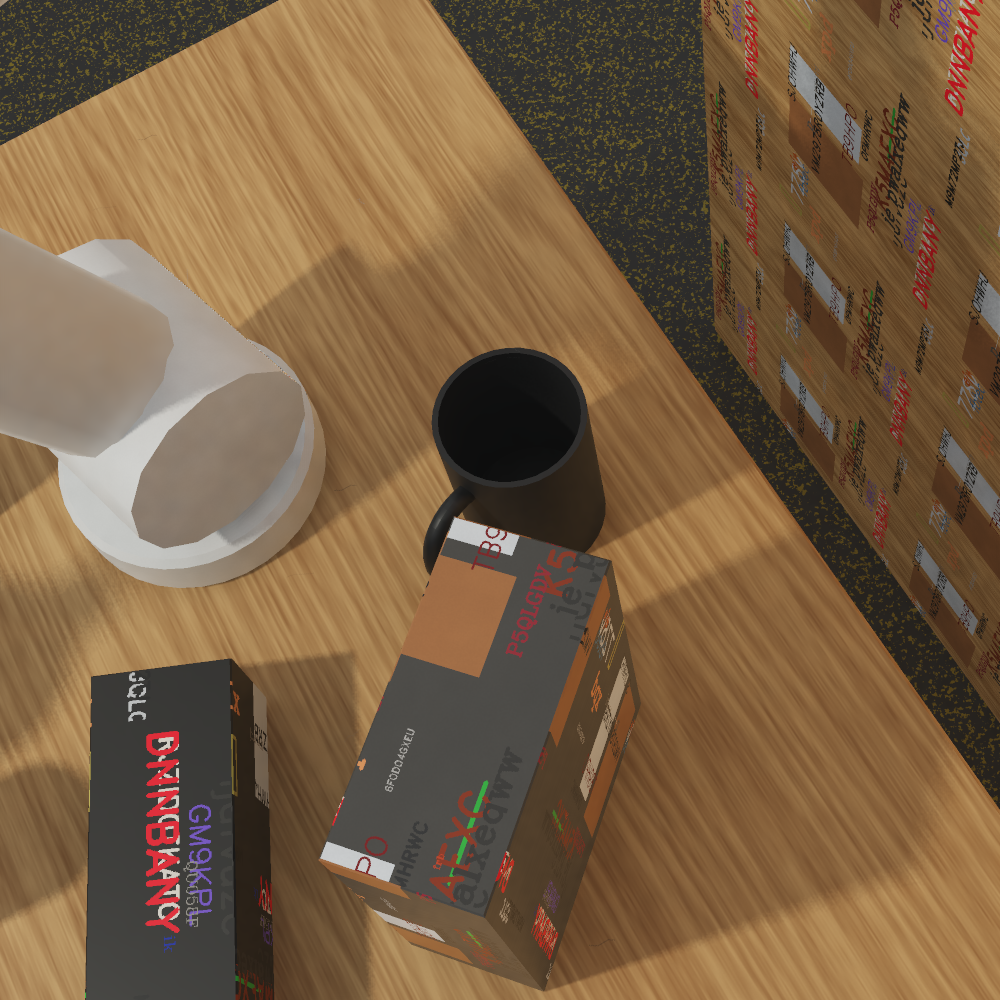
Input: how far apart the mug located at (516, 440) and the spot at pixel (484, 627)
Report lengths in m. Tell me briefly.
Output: Roughly 0.24 metres.
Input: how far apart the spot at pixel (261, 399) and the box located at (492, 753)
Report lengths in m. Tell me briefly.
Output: Roughly 0.25 metres.
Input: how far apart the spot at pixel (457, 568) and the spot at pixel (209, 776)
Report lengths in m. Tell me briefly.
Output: Roughly 0.19 metres.
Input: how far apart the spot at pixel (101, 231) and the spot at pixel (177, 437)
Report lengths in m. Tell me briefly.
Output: Roughly 0.28 metres.
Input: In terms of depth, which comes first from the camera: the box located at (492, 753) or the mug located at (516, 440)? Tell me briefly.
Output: The box, it seems.
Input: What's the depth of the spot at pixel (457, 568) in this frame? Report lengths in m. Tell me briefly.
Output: The camera is 0.67 metres from the spot at pixel (457, 568).
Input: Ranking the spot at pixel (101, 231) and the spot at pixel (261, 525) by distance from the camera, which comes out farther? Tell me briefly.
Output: Looks like the spot at pixel (101, 231).
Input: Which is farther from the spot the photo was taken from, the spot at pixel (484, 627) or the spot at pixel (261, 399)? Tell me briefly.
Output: It would be the spot at pixel (261, 399).
